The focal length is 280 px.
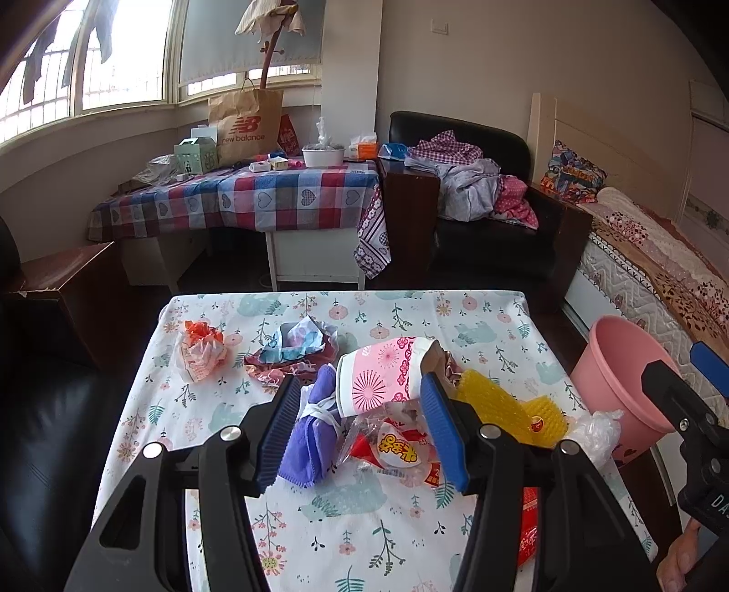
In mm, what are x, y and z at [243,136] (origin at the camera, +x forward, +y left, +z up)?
(988, 528, 764)

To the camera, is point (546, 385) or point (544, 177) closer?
point (546, 385)

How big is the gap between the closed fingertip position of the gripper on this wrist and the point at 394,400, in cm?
5.4

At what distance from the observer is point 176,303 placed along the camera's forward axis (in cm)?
33.3

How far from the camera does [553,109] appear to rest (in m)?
1.027

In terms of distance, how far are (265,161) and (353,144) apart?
16.68 inches

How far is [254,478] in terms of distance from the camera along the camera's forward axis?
0.204 ft

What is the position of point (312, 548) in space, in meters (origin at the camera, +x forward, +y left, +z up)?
(0.142, 0.036, -0.169)

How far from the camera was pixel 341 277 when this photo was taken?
3.580ft

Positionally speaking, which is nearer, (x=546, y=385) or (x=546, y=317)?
(x=546, y=385)

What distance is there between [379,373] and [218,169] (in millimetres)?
1236

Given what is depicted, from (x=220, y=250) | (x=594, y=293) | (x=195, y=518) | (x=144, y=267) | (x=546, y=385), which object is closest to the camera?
(x=195, y=518)

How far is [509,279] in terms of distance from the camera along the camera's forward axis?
1.011 meters

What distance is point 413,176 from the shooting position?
0.807m

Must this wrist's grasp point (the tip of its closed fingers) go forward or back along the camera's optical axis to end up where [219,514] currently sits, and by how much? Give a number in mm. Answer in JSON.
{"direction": "back", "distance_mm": 86}

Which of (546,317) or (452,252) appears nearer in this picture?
(452,252)

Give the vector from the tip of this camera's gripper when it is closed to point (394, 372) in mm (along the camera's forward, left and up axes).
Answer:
(50, -21, -7)

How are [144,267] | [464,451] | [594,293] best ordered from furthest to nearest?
[144,267], [594,293], [464,451]

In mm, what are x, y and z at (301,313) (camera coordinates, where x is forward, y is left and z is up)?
(341, 75, -6)

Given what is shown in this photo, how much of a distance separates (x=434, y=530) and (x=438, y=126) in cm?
149.1

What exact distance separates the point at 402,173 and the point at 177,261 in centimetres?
105.2

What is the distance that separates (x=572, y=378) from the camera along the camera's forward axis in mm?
321

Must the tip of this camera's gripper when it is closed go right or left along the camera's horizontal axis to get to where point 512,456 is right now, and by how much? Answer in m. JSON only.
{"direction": "right", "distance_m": 0.042}

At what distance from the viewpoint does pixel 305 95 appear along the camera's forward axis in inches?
46.35

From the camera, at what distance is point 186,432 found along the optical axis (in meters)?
0.203

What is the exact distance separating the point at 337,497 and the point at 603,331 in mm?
433

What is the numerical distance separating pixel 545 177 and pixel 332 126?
120.6 centimetres
